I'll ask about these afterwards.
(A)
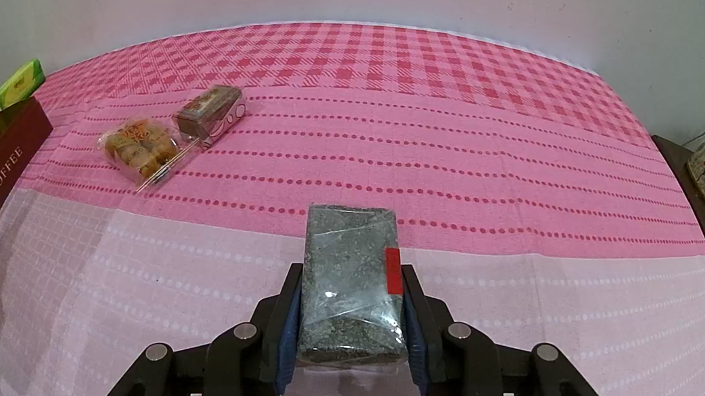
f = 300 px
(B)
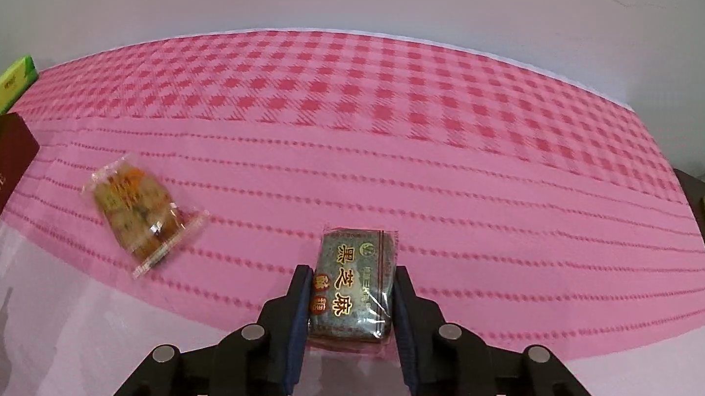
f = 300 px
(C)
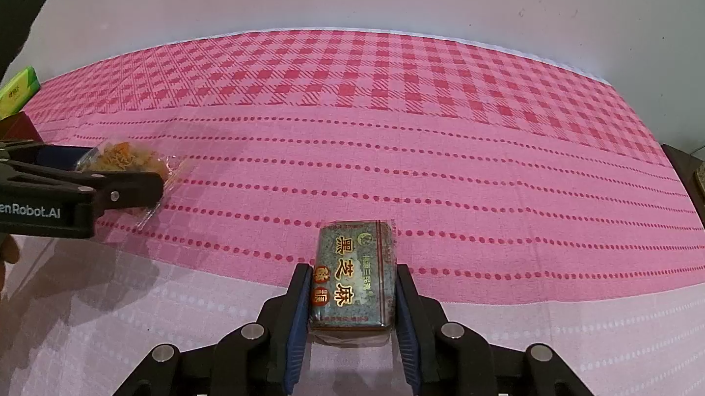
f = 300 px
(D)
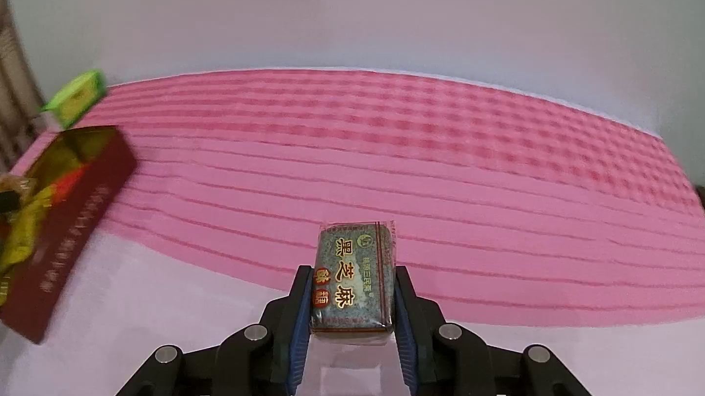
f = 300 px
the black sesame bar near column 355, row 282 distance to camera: 4.2in
